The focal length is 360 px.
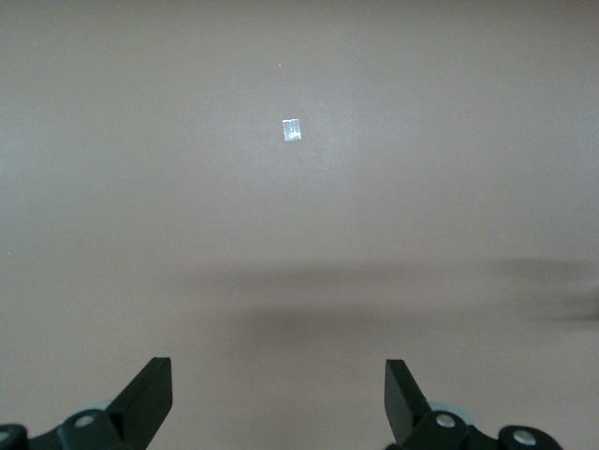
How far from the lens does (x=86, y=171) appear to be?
1.767 feet

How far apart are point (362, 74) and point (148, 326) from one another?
49.7 cm

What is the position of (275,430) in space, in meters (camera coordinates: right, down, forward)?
(-0.043, 0.324, 0.579)

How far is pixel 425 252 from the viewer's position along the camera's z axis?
541 mm

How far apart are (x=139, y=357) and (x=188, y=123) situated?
371 millimetres

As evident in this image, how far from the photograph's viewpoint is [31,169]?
1.772 feet

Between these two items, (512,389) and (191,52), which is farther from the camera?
(512,389)

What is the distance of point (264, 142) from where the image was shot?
20.79 inches

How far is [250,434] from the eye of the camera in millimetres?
581

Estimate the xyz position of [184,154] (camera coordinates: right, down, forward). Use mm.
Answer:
(-173, -110, 533)

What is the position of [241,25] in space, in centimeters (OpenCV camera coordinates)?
(-8.6, -28.7, 51.0)

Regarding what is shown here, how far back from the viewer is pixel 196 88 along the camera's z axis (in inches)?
20.53

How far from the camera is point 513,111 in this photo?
1.688ft

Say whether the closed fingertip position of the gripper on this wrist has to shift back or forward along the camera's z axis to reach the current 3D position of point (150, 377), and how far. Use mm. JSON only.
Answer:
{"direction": "back", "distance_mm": 33}

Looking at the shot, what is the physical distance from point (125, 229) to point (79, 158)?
0.407 ft

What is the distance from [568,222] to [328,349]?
405mm

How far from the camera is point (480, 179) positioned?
1.728 feet

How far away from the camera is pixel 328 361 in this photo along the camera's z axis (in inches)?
22.17

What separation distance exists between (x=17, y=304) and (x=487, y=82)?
0.78m

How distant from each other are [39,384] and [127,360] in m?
0.15

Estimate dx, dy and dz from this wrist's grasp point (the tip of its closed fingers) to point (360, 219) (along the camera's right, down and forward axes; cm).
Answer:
(9.7, -7.6, 37.3)

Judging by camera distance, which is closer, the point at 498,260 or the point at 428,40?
the point at 428,40

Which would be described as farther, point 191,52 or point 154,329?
point 154,329

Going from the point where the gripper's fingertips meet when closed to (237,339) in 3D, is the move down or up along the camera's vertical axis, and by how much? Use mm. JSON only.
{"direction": "down", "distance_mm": 110}

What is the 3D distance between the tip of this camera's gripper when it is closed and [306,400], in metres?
0.46
